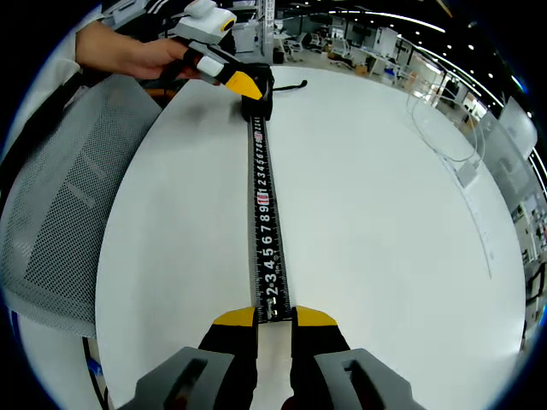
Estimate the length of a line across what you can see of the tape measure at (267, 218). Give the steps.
Real size ≈ 2.4 cm
Edge pixels: (250, 220), (278, 217)
Size in the image = √((278 − 250)² + (220 − 217)²) = 28 px
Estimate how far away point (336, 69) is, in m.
2.761
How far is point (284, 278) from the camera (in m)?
0.131
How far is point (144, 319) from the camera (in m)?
0.108
